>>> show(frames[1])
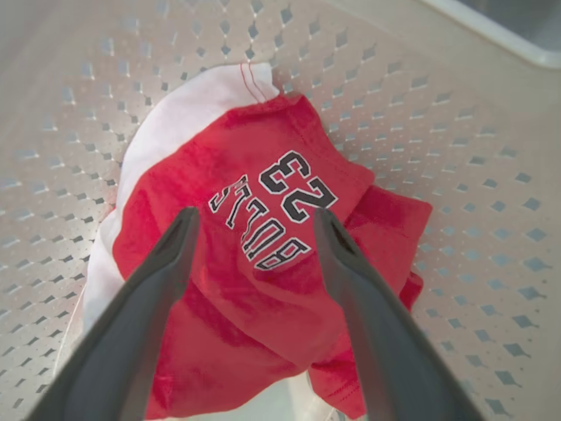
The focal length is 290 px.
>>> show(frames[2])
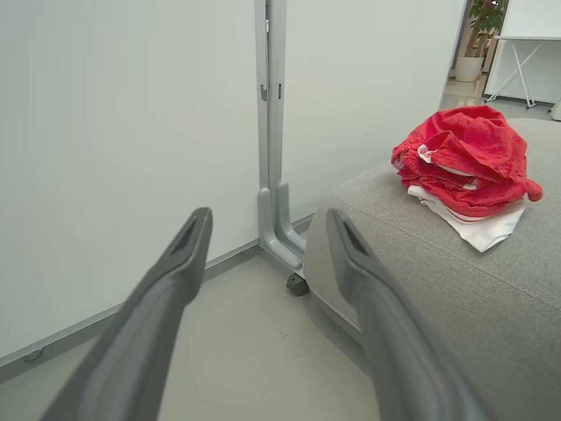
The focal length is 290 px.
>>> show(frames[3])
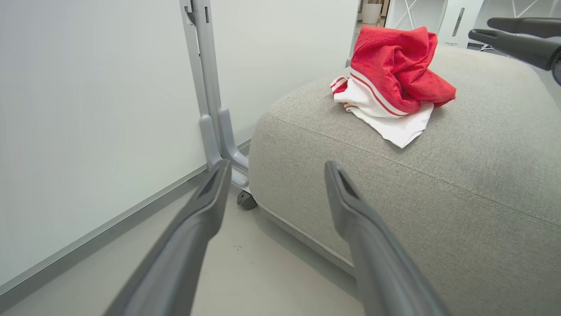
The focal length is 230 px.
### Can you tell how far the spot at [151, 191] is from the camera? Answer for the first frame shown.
0.141 m

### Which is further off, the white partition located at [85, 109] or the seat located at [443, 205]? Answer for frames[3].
the white partition

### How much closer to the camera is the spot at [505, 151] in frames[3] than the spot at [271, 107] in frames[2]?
0.359 m

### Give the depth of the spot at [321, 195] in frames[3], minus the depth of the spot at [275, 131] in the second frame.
-0.315 m

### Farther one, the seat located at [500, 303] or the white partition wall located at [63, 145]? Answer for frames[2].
the white partition wall

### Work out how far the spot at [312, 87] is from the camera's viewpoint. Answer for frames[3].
0.490 m

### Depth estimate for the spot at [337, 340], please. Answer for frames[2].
0.627 m

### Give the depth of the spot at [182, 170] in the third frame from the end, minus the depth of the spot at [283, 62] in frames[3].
-0.673 m

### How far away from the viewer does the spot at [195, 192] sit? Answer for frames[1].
0.143 m

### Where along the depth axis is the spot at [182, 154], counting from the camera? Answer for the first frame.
0.144 m

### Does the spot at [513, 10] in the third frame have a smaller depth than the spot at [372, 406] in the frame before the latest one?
no

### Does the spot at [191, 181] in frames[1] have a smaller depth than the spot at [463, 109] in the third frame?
yes

